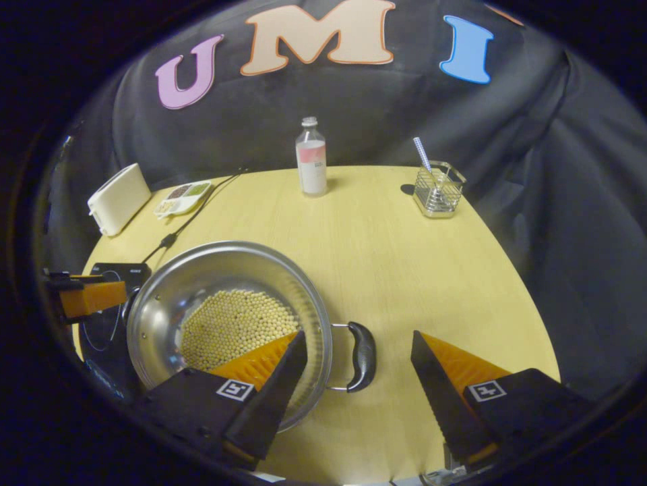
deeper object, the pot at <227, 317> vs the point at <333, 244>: point at <333, 244>
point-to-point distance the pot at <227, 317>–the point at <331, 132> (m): 0.525
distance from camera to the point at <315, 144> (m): 0.386
